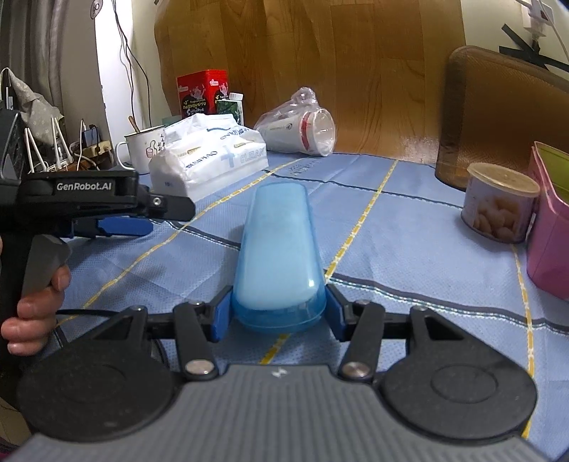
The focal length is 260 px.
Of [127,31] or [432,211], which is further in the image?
[127,31]

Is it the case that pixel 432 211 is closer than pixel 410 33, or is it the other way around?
pixel 432 211

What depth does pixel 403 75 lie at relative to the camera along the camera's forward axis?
1.275 feet

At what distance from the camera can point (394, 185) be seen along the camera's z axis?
30.0cm

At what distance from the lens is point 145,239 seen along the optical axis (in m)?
0.237

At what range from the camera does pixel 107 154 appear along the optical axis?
24.95 inches

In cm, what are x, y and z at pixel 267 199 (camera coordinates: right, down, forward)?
(-0.7, -1.7, 17.9)

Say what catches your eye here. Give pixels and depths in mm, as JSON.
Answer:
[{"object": "blue tablecloth", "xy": [409, 242], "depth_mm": 195}, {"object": "translucent blue cup", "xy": [279, 249], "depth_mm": 134}]

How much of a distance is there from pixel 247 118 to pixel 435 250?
0.526 metres

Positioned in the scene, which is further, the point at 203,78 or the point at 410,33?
the point at 203,78

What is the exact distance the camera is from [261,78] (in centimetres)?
52.1

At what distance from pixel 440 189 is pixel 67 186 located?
1.204ft

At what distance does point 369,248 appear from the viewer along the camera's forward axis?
0.194m

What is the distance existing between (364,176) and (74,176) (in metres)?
0.324

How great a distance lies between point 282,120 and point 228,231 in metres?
0.304

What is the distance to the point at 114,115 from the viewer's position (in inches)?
24.40

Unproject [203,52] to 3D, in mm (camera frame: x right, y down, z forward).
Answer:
(-184, -426, 525)

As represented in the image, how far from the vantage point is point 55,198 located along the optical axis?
0.097 metres
